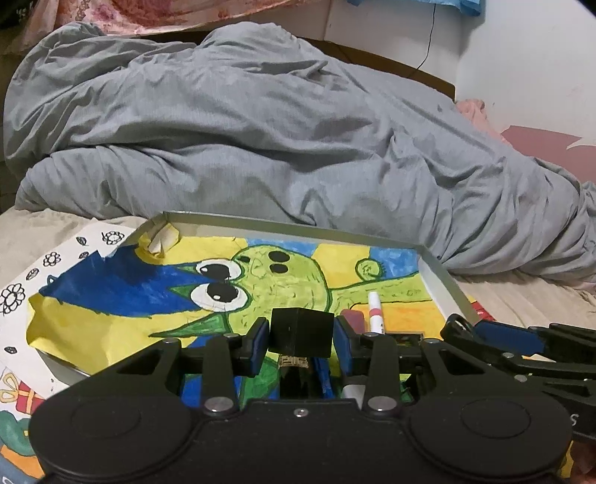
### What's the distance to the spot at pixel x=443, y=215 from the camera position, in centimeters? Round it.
~37 cm.

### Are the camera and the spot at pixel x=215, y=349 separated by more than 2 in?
Yes.

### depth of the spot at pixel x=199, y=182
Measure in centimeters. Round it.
~33 cm.

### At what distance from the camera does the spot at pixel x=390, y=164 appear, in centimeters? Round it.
~40 cm.

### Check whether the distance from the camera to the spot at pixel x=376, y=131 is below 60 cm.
Yes.

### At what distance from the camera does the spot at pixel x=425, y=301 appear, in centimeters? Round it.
~29 cm.

